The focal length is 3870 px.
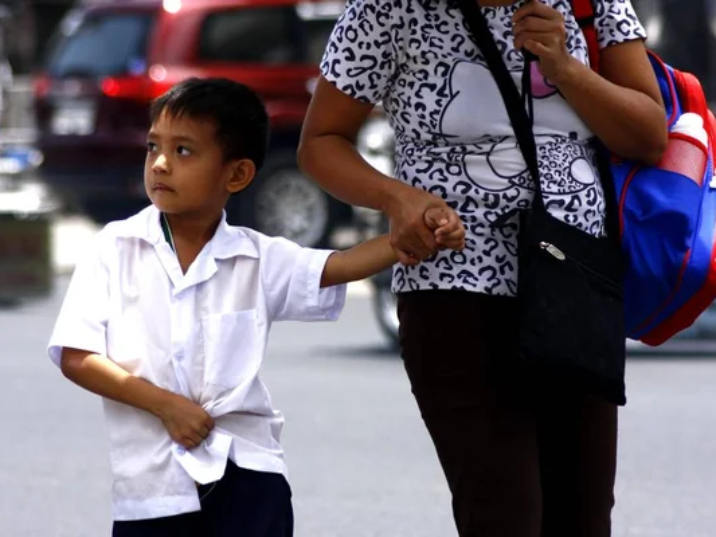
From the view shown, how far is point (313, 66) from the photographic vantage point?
29281mm

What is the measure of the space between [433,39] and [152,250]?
66 cm

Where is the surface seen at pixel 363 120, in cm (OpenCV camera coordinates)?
(1, -25, 643)

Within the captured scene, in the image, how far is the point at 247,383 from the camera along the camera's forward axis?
6340 millimetres

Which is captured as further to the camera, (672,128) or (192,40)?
(192,40)

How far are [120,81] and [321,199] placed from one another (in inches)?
69.8

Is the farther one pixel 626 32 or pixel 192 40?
pixel 192 40

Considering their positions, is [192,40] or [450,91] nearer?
[450,91]

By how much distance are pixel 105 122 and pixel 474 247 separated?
22.5 m

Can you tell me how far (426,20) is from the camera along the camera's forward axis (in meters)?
6.18

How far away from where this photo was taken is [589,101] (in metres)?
6.06

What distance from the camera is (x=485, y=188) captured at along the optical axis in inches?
240

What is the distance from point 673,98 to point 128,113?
21921 mm

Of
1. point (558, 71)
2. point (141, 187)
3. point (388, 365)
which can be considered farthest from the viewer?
point (141, 187)

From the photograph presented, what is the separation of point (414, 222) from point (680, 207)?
0.53 meters

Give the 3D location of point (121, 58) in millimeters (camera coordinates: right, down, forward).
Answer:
(-1748, -1555, 28640)

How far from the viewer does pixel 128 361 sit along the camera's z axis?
6.34 meters

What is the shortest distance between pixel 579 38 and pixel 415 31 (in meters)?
0.27

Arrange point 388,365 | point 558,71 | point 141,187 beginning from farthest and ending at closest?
1. point 141,187
2. point 388,365
3. point 558,71

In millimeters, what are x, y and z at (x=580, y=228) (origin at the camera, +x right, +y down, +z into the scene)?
(354, -63, 6156)

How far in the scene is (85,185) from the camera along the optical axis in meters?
28.8

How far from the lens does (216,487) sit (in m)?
6.32

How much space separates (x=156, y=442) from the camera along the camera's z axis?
20.7ft
